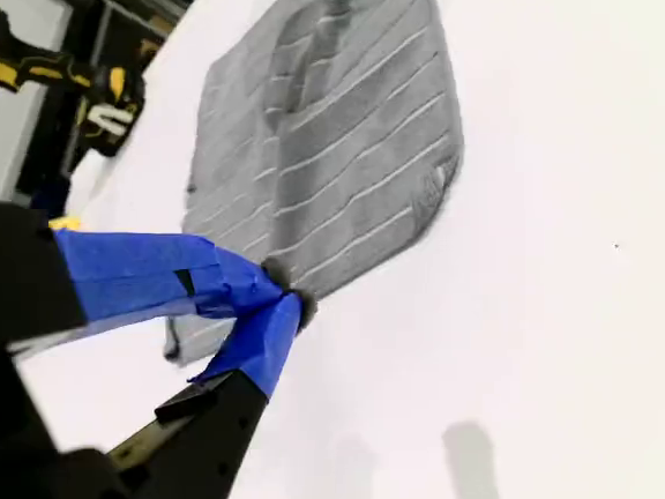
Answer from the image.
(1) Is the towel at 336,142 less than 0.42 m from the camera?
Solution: yes
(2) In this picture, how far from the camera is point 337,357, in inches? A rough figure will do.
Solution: 10 in
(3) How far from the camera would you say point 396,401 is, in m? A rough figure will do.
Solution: 0.22 m
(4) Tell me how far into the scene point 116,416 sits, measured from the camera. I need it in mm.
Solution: 408 mm
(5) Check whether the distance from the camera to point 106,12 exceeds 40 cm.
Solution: yes
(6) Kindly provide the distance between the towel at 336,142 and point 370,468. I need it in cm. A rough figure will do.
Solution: 17 cm
